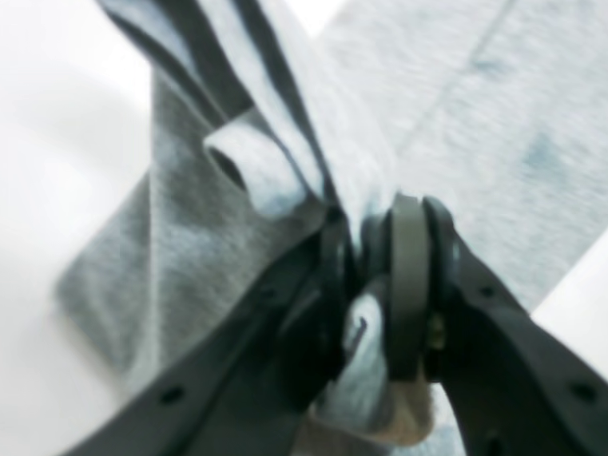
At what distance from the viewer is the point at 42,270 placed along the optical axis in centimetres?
23.9

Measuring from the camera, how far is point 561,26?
7.62 inches

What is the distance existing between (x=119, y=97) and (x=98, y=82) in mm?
13

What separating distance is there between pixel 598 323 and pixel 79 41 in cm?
29.0

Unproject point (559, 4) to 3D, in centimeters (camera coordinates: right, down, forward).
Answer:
(12.1, -10.7, 19.2)

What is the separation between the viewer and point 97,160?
237 millimetres

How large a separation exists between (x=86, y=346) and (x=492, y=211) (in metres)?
0.210

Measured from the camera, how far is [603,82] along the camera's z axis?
19.1 centimetres

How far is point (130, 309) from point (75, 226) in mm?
52

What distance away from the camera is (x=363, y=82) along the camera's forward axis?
21.0 cm

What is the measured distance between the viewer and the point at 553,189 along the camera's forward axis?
0.193 meters

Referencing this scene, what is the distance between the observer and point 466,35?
20.2cm

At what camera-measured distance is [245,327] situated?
3.05 inches

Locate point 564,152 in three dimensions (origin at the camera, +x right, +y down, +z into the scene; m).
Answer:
(0.126, -0.037, 0.193)

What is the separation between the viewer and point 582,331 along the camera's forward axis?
0.183 metres

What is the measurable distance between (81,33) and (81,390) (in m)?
0.178

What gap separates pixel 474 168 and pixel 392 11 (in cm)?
8.5

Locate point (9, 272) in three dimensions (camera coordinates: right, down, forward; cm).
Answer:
(-14.4, 2.3, 24.4)
